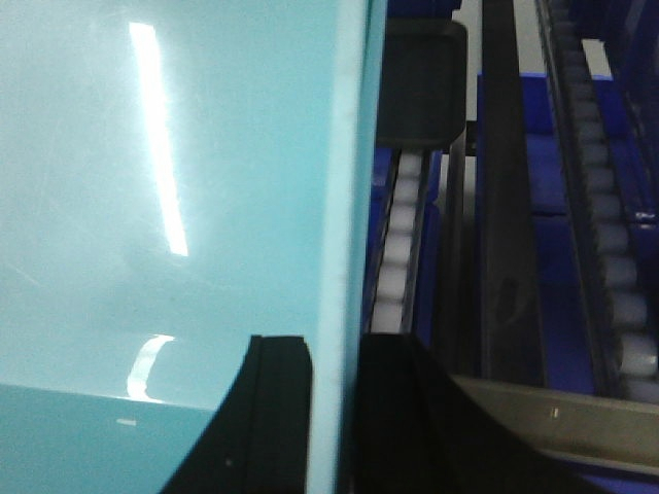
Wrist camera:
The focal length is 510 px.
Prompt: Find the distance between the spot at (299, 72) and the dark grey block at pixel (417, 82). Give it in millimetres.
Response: 393 mm.

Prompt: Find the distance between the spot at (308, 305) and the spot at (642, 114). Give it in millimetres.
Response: 426 mm.

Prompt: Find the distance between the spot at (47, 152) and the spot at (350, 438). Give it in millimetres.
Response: 183 mm.

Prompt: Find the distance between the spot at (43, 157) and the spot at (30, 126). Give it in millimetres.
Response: 16 mm.

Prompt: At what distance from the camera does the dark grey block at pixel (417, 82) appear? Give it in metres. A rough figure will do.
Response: 0.56 m.

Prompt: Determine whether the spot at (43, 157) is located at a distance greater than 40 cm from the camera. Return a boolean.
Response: False

